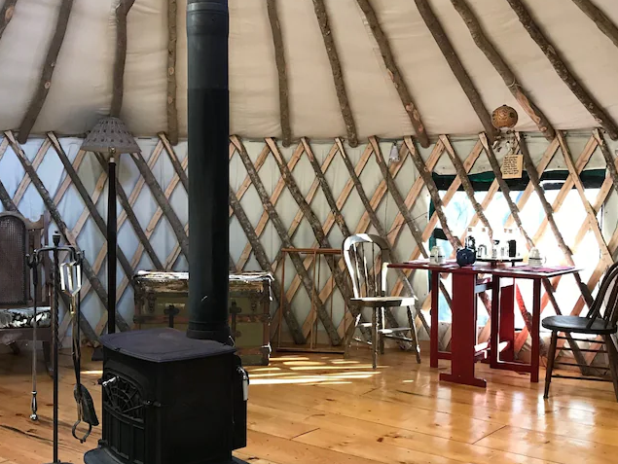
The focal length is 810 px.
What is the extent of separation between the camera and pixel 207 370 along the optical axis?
2.66 metres

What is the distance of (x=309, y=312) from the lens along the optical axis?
18.7 feet

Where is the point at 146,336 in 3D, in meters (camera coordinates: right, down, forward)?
(-0.58, 0.37, 2.90)

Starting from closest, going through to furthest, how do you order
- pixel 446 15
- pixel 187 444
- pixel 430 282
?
pixel 187 444 → pixel 446 15 → pixel 430 282

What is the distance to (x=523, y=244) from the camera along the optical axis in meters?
5.08

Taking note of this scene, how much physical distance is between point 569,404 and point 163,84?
3153 millimetres

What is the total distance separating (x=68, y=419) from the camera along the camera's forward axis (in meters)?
3.82

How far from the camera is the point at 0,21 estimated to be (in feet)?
14.2

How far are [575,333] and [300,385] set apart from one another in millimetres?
1622

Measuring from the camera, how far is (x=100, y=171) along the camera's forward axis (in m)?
5.68

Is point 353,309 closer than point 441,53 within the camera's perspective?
No

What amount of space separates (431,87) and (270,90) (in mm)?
1046

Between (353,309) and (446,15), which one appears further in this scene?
(353,309)

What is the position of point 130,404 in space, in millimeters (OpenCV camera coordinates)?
(-584, 565, 2645)

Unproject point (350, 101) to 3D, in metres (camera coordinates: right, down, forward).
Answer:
(0.27, -0.83, 5.25)

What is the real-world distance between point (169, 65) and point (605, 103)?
2576mm

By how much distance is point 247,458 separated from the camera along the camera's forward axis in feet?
10.8

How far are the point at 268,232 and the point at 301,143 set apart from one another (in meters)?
0.68

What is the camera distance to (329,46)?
473 cm

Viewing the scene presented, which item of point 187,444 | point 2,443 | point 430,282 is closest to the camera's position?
point 187,444

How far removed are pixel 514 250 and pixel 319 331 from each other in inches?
64.7

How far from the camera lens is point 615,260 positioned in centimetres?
473
